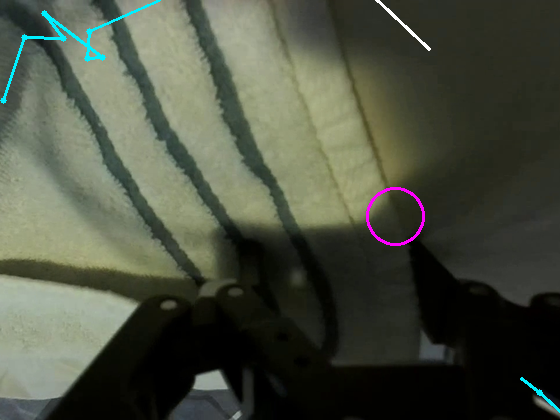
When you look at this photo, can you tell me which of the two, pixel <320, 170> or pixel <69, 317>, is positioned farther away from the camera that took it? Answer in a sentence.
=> Comparing pixel <320, 170> with pixel <69, 317>, the object at greater depth is pixel <69, 317>.
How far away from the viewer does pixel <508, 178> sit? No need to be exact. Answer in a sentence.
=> The estimated depth of pixel <508, 178> from the camera is 15 centimetres.
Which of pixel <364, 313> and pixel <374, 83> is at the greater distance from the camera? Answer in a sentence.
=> Of the pair pixel <364, 313> and pixel <374, 83>, the one farther out is pixel <364, 313>.
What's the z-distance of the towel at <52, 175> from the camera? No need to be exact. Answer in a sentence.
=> In this image, the depth of the towel at <52, 175> is roughly 15 centimetres.
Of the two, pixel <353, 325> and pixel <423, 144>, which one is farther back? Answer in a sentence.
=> Of pixel <353, 325> and pixel <423, 144>, the more remote from the camera is pixel <353, 325>.
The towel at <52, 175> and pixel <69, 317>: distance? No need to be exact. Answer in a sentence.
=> Measured point to point, the towel at <52, 175> and pixel <69, 317> are 7 centimetres apart.
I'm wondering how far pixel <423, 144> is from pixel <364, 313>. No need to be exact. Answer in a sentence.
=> The distance of pixel <364, 313> from pixel <423, 144> is about 7 centimetres.
